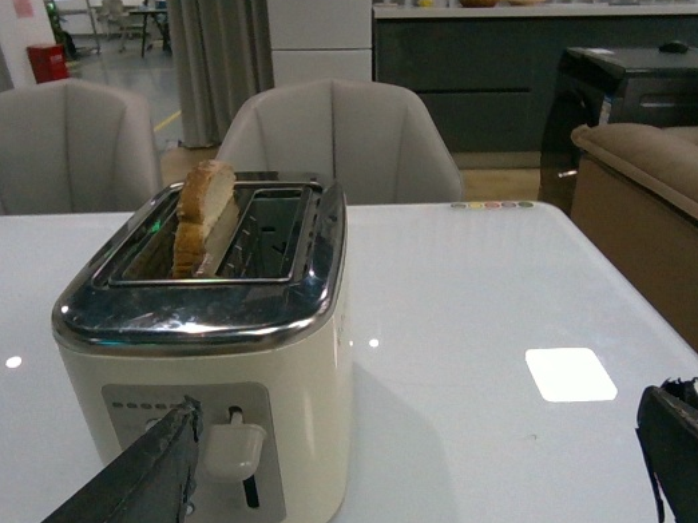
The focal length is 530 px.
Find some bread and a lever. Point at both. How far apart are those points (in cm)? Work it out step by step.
Bread: at (202, 214), depth: about 32.8 cm
Lever: at (236, 447), depth: about 25.3 cm
Offset across the image: about 12.7 cm
Depth offset = 32.8 - 25.3 = 7.5 cm
Straight-line distance = sqrt(offset across the image^2 + depth offset^2) = sqrt(12.7^2 + 7.5^2) = 14.7 cm
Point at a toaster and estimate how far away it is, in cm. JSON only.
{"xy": [213, 361], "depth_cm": 25.3}
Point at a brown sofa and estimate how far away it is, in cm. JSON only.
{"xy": [687, 186], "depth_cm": 116.9}
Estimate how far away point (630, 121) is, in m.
1.672
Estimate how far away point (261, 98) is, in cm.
100.4
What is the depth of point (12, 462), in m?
0.427
